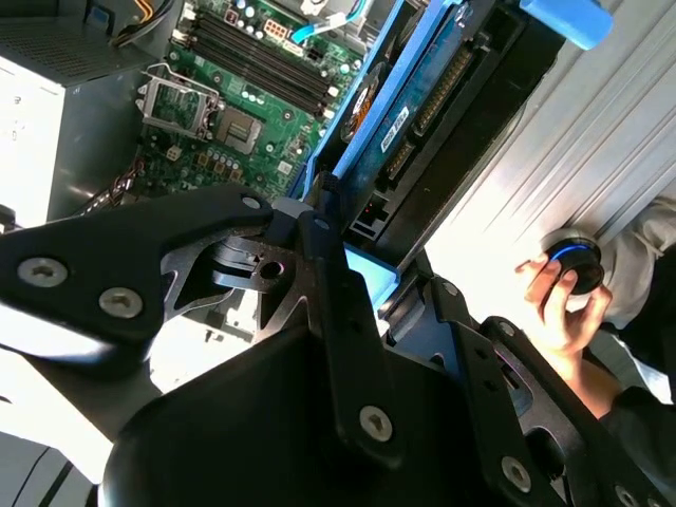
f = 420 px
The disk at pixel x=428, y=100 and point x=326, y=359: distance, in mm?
About 83 mm.
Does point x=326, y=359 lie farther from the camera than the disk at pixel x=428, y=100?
nope
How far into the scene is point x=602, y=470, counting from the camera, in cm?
Point x=602, y=470 sits about 8.5 cm away.
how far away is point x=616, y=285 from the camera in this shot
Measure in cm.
Roughly 70.5 cm.
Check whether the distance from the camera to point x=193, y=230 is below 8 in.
yep
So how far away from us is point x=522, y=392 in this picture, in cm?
That's 10.8 cm.
